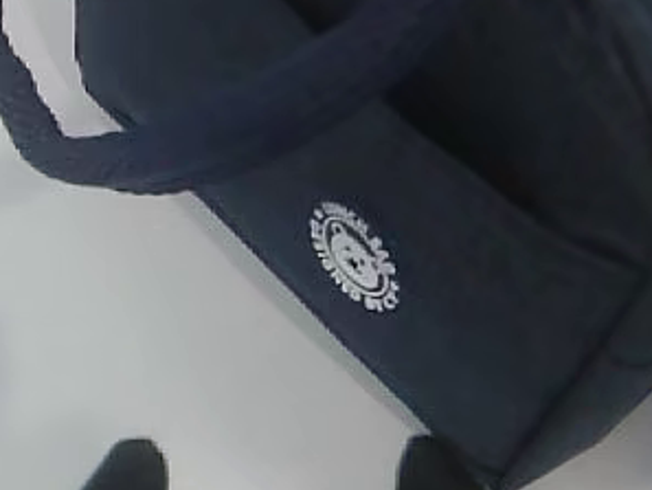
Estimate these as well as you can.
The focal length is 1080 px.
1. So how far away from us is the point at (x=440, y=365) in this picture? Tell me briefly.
Somewhere near 28.2 centimeters.
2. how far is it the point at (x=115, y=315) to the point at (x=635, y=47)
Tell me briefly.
Around 21.0 centimeters.
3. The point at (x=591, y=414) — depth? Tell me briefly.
26.7 centimeters from the camera.
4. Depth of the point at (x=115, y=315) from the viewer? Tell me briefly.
34.4 centimeters.
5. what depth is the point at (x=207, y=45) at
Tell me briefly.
Maybe 28.5 centimeters.
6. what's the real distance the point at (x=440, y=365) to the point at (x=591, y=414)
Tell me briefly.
Estimated: 3.9 centimeters.
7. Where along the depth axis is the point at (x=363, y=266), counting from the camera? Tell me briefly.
Around 27.9 centimeters.
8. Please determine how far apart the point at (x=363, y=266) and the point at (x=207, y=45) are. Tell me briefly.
Close to 7.2 centimeters.
